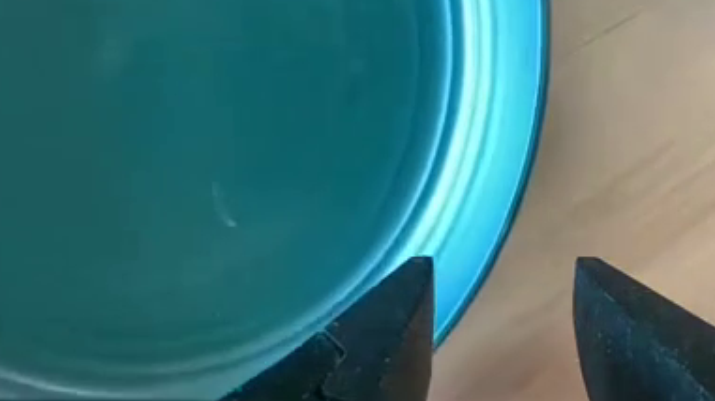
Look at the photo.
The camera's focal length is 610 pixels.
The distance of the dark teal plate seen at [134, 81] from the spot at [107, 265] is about 1.9 inches.
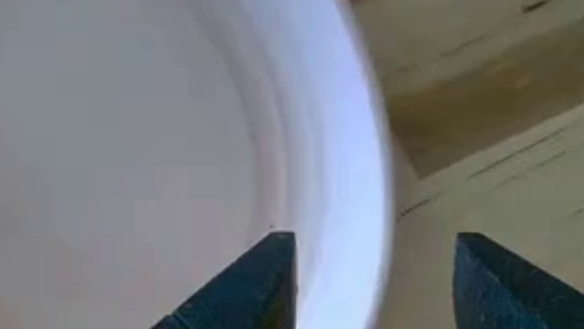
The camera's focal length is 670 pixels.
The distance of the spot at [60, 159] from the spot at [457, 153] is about 3.9 inches.
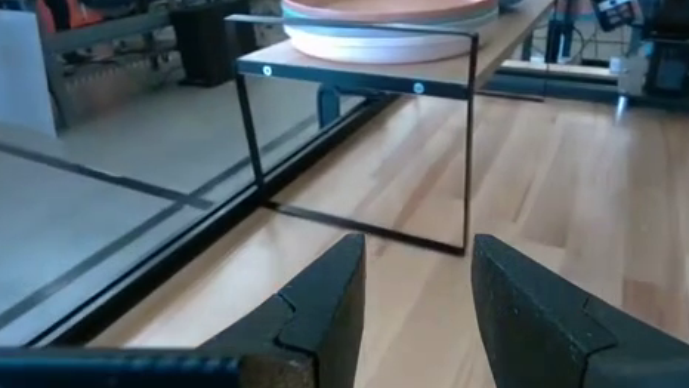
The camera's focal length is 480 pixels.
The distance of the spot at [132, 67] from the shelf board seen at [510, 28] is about 177.7 inches.
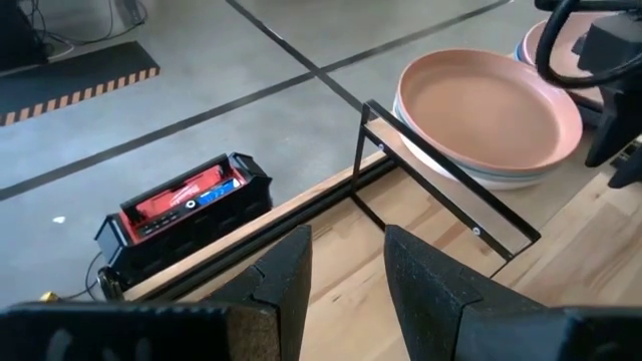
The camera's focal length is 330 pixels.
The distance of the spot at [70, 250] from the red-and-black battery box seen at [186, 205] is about 28.8 inches.
